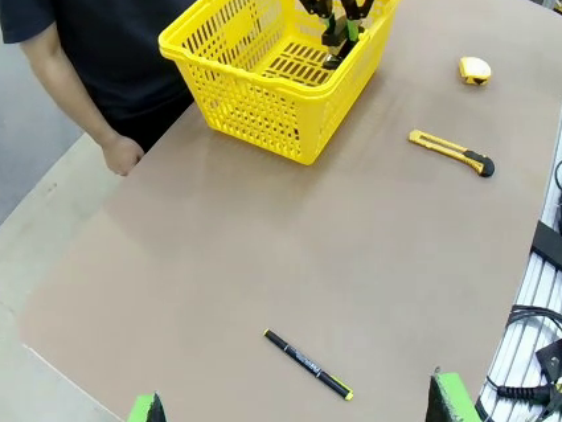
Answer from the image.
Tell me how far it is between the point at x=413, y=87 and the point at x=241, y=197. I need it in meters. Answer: 0.37 meters
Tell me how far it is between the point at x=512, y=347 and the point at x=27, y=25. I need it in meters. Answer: 0.95 meters
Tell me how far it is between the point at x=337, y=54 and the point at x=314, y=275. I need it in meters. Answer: 0.40 meters
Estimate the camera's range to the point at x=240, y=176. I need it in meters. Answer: 0.72 meters
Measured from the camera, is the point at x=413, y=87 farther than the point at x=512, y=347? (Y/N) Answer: Y
